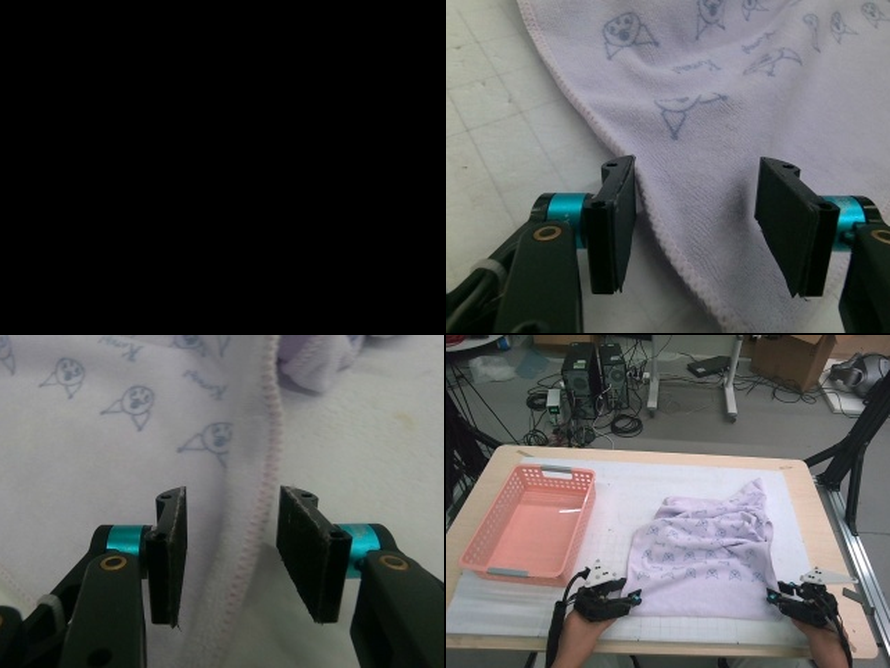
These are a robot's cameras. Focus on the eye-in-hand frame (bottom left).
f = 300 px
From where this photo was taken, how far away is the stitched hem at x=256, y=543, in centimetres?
9.6 cm
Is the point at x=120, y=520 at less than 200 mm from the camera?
yep
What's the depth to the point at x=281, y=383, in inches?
6.0 in
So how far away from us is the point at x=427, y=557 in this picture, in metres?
0.107 m
